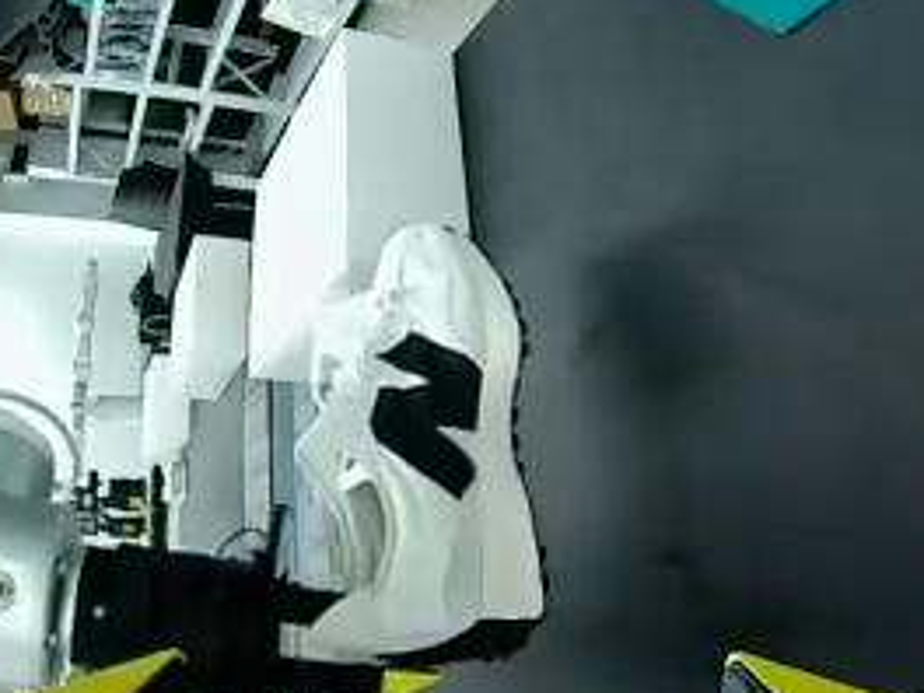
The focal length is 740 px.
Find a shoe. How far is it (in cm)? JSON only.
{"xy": [411, 467], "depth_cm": 38.8}
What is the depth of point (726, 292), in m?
0.45
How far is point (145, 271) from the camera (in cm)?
441.8
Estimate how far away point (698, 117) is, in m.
0.47
